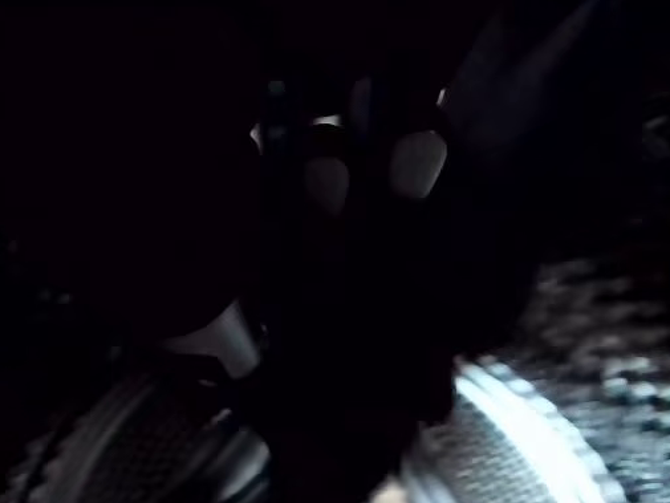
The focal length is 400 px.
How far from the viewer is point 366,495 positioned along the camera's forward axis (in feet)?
0.237

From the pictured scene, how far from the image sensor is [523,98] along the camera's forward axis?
0.280 ft

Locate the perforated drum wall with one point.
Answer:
(528, 481)

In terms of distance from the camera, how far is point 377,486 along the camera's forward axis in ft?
0.241

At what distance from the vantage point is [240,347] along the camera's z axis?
0.236 feet

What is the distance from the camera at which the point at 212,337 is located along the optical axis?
70 millimetres
